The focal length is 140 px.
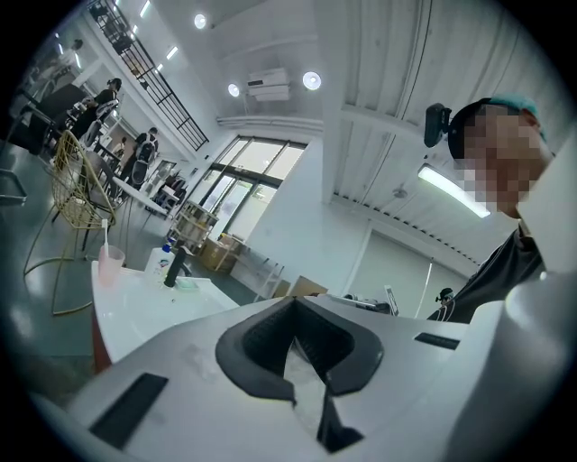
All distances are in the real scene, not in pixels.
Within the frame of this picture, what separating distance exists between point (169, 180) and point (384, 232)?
20.675 feet

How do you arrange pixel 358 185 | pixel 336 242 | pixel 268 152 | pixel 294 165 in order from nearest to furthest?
pixel 358 185 → pixel 336 242 → pixel 294 165 → pixel 268 152

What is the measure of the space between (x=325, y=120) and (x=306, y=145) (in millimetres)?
3127

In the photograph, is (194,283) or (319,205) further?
(319,205)

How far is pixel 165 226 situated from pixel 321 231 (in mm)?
3680

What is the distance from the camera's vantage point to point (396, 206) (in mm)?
2068

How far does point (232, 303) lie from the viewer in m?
0.621

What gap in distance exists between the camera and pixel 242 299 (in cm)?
183.5

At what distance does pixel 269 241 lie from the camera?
2827 millimetres

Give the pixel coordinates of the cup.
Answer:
(111, 267)

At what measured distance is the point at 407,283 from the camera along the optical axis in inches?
84.32

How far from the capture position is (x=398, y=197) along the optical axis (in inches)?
57.30

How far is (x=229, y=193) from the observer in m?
3.855

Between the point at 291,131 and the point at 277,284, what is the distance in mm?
4393

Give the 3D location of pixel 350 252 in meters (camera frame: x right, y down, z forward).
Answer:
(1.136, 0.427, 2.461)

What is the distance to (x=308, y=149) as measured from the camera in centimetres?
353.0

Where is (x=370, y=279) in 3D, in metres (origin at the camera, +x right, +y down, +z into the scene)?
(1.537, 0.949, 2.308)

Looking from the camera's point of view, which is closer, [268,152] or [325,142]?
[325,142]
